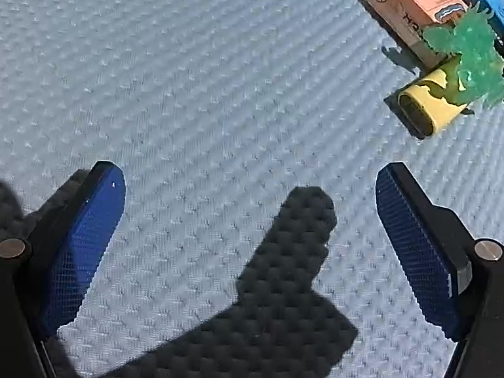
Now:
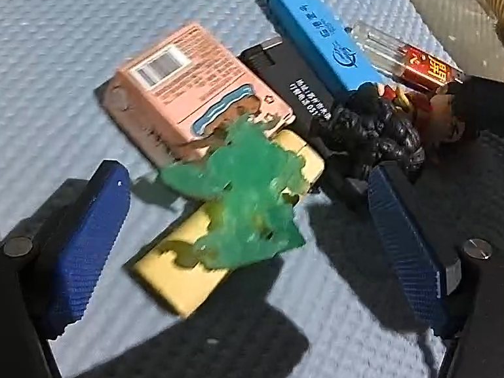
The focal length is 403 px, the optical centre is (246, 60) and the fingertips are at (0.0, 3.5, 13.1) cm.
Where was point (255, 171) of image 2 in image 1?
[481, 40]
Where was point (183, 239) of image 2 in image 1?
[432, 80]
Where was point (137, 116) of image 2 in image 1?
[395, 5]
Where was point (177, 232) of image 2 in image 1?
[427, 78]
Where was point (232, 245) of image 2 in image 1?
[471, 80]
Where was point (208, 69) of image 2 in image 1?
out of view
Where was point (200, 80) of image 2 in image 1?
out of view
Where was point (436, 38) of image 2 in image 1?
out of view
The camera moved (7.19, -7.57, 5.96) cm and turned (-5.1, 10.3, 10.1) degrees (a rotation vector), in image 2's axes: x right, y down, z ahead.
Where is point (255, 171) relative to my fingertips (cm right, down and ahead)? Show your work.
Same point in image 1: (481, 40)
Lens distortion: large, but it mostly cancels out here
With the camera's turn undone = (481, 40) rotated by (5.1, -10.3, -10.1) degrees = (385, -25)
Disparity in y = -25 - 171 = -196 px
Pixels from centre = -25 - 60 = -85 px
Depth = (focal length × move down - pixels from centre × move ahead) / disparity = (403 × (-7.57) - (-85) × 5.96) / (-196) = (-3050.71 - (-506.6)) / (-196) = -2544.11 / (-196) = 13.0 cm
Right of the camera = (x - centre x) × depth / focal length = (255 - 246) × 13.0 / 403 = 0.3 cm
Down from the camera = (y - centre y) × depth / focal length = (171 - 60) × 13.0 / 403 = 3.6 cm
Offset = (right, down, depth) - fingertips = (0.3, 3.6, 13.0) - (0.0, 3.5, 13.1) = (0.3, 0.1, -0.1) cm
Between the fingers? yes
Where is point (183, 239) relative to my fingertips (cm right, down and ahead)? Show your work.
Same point in image 1: (432, 80)
Lens distortion: large, but it mostly cancels out here
With the camera's turn undone = (432, 80) rotated by (5.1, -10.3, -10.1) degrees = (348, 19)
Disparity in y = 19 - 239 = -220 px
Pixels from centre = 19 - 60 = -41 px
Depth = (focal length × move down - pixels from centre × move ahead) / disparity = (403 × (-7.57) - (-41) × 5.96) / (-220) = (-3050.71 - (-244.36)) / (-220) = -2806.35 / (-220) = 12.8 cm
Right of the camera ≈ -2.2 cm
Down from the camera ≈ 6.2 cm
Offset = (right, down, depth) - fingertips = (-2.2, 6.2, 12.8) - (0.0, 3.5, 13.1) = (-2.2, 2.7, -0.3) cm
Between the fingers? no
